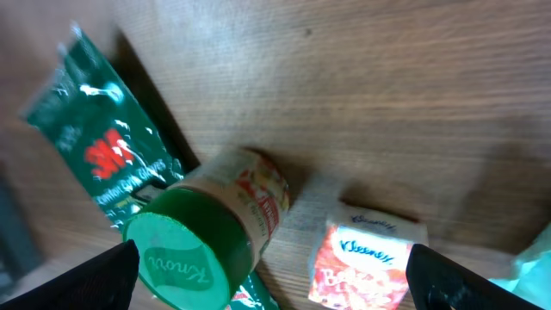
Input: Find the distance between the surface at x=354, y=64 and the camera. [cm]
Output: 14.4 centimetres
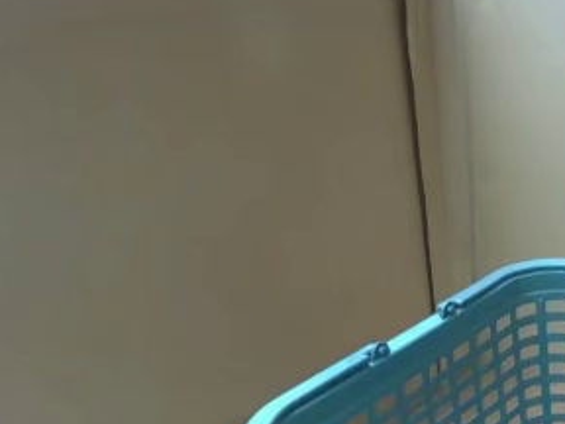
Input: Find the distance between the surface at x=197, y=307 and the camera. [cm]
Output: 63.9 centimetres
